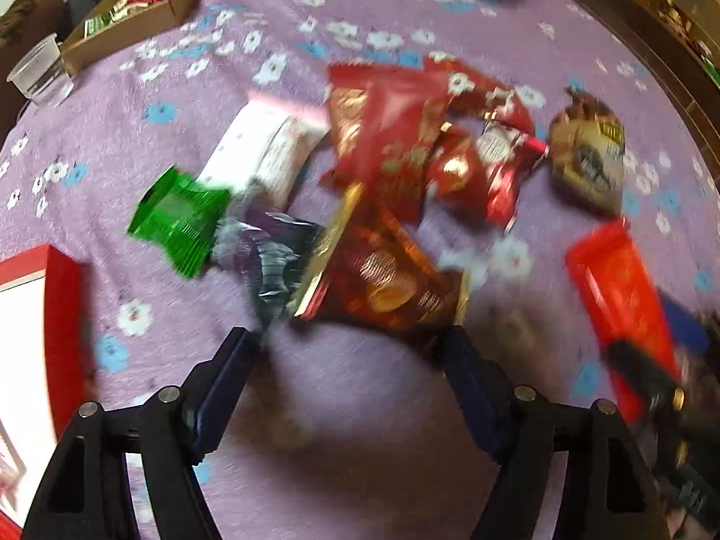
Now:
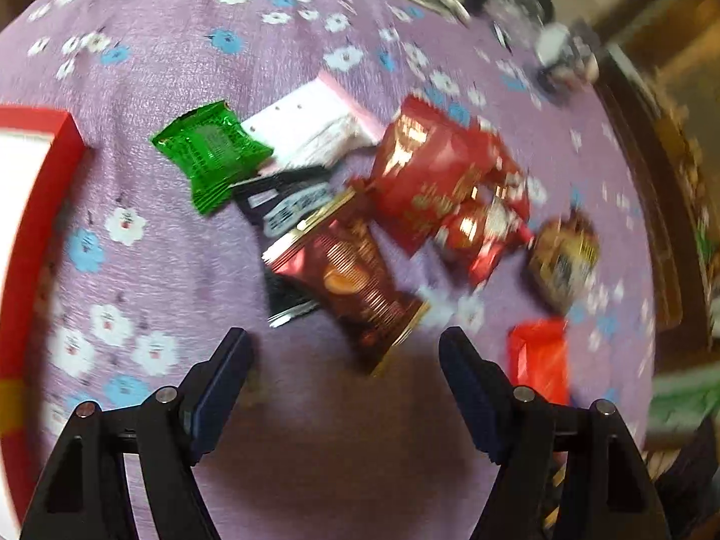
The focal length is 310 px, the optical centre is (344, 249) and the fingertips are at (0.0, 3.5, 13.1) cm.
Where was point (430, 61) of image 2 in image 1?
[361, 28]
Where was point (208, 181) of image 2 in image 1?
[184, 246]
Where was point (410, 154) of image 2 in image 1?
[357, 123]
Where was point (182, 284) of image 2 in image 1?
[199, 351]
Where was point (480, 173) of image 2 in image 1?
[442, 106]
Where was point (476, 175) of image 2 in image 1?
[437, 109]
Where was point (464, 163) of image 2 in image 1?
[418, 103]
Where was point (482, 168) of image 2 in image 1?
[441, 99]
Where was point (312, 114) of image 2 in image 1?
[252, 137]
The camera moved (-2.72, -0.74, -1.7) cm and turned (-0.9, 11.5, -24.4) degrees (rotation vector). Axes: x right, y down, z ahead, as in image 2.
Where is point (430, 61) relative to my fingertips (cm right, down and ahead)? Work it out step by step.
In image 1: (361, 28)
Lens distortion: too large to triangulate
Depth by eye ≈ 22.3 cm
Right of the camera ≈ 7.4 cm
Down from the camera ≈ -16.0 cm
Offset = (right, down, depth) − fingertips = (7.4, -16.0, 22.3) − (0.0, 3.5, 13.1) = (7.4, -19.5, 9.2) cm
Between the fingers? no
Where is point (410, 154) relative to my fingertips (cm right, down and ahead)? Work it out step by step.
In image 1: (357, 123)
Lens distortion: small
Without the rotation = (357, 123) rotated by (0.9, -11.5, 24.4) degrees = (349, 122)
Shift in x = 349 − 410 = -61 px
Pixels from centre = 349 − 344 = 5 px
Depth = (focal length × move right − pixels from centre × move ahead) / shift = (310 × (-2.72) − 5 × (-1.7)) / (-61) = (-843.2 − (-8.5)) / (-61) = -834.7 / (-61) = 13.7 cm
Right of the camera ≈ 3.0 cm
Down from the camera ≈ -4.4 cm
Offset = (right, down, depth) − fingertips = (3.0, -4.4, 13.7) − (0.0, 3.5, 13.1) = (3.0, -7.9, 0.6) cm
Between the fingers? no
